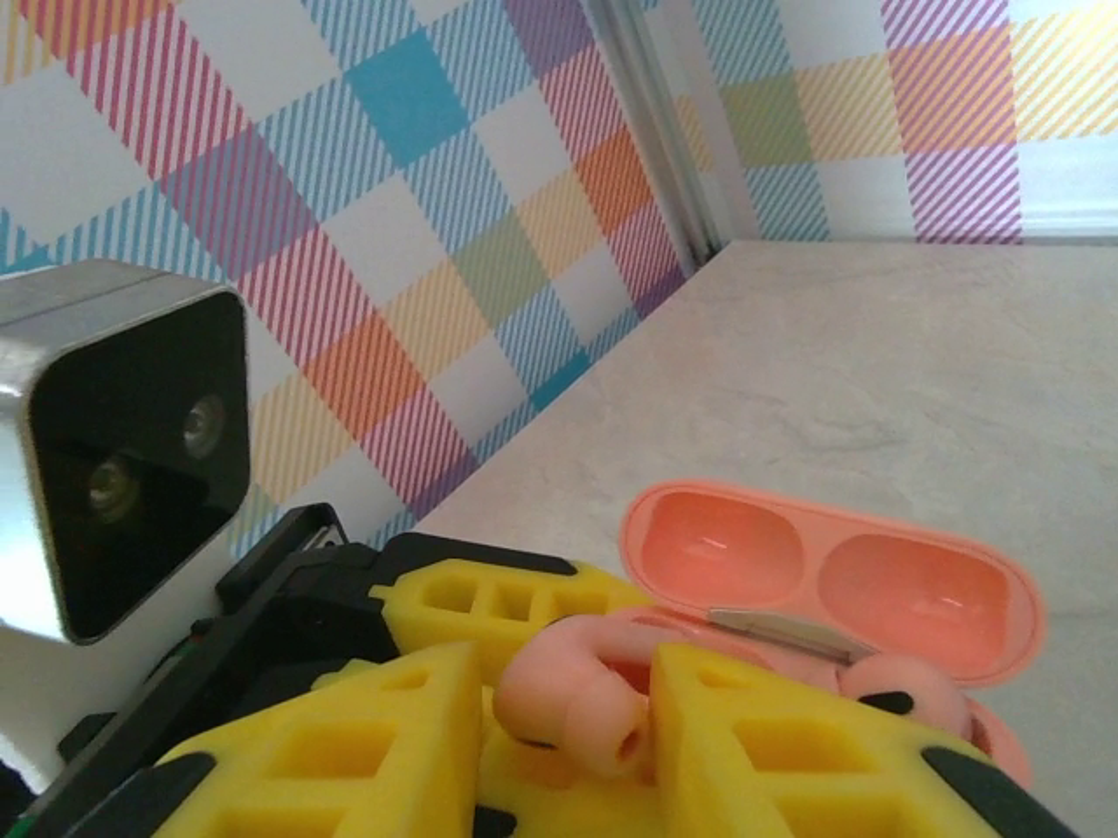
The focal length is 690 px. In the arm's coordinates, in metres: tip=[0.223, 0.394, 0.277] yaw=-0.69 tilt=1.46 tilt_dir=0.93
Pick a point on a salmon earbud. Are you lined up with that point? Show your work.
Salmon earbud: at (566, 688)
Going straight down, the gripper lands at: (561, 680)
Gap right in the image ≈ 0.004 m
Gap up in the image ≈ -0.007 m
Image right, in the arm's axes = (cos(yaw), sin(yaw)) = (cos(-0.69), sin(-0.69)) = (0.771, -0.637)
Image up, in the arm's axes = (-sin(yaw), cos(yaw)) = (0.637, 0.771)
Move = gap right * image right + gap up * image up = 0.004 * (0.771, -0.637) + (-0.007) * (0.637, 0.771) = (-0.001, -0.008) m
Goal = tip + move = (0.223, 0.394) + (-0.001, -0.008) = (0.222, 0.386) m
Distance to move = sqrt((-0.001)^2 + (-0.008)^2) = 0.008 m
Lined up (within 0.02 m)? 0.008 < 0.02, so yes
